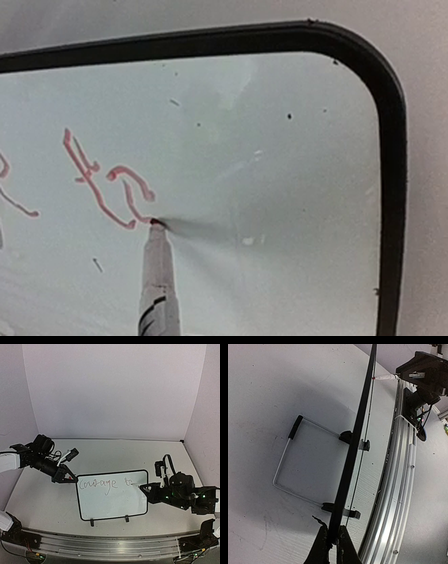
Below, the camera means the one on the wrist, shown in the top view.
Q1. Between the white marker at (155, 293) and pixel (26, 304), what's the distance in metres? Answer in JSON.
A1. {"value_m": 0.161}

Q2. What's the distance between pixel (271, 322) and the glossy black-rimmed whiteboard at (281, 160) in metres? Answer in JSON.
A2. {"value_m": 0.064}

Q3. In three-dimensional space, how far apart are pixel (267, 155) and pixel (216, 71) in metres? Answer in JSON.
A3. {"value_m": 0.024}

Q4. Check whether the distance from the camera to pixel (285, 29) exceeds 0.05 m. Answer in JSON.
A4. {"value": true}

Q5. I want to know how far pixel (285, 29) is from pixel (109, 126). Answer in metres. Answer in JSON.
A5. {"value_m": 0.059}

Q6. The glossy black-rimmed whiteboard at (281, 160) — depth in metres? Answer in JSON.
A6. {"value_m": 0.112}

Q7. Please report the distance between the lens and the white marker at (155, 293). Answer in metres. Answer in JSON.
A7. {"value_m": 0.112}

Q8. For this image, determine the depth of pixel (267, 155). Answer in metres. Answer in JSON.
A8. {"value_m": 0.113}

